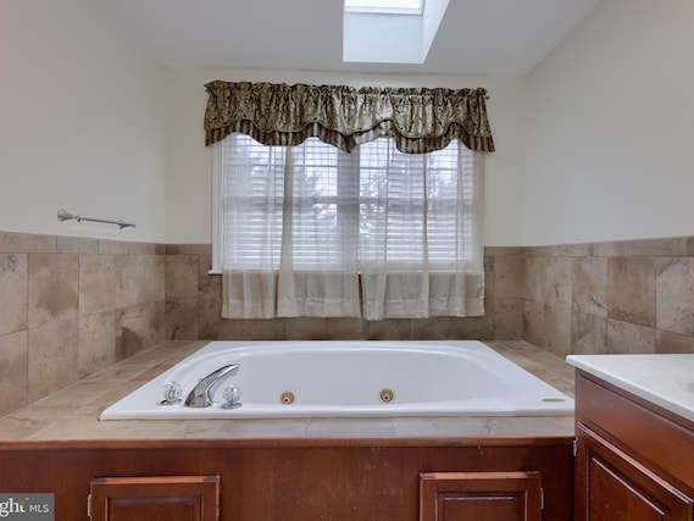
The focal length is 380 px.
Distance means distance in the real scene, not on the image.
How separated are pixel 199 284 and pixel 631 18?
2.50 meters

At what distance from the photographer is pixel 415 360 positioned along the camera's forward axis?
2.08 m

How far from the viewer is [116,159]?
187 centimetres

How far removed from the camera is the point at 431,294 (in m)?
2.33

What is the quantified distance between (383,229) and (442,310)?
0.62m

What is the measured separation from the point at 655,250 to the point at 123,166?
7.78 feet

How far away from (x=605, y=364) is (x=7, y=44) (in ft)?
6.87

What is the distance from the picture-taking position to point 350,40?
219cm

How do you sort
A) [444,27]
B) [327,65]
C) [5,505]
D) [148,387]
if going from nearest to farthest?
[5,505], [148,387], [444,27], [327,65]

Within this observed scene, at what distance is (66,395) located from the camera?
1.46m

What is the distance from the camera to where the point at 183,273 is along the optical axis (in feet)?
7.73

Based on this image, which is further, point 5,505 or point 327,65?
point 327,65

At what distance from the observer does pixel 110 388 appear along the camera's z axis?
153 centimetres

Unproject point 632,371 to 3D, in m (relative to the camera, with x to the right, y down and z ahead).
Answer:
(0.73, 0.28, 0.94)

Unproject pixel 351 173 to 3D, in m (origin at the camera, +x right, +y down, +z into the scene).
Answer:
(0.03, -0.53, 2.31)

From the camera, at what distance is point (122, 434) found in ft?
3.70

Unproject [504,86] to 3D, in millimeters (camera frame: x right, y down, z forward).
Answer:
(995, -1101, 2355)

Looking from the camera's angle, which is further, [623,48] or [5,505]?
[623,48]

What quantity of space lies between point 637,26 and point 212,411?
2.14 m

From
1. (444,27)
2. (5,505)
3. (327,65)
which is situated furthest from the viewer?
(327,65)

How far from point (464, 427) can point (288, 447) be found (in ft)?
1.75

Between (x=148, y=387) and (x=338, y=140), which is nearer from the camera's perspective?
(x=148, y=387)

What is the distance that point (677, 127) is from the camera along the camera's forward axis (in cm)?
129
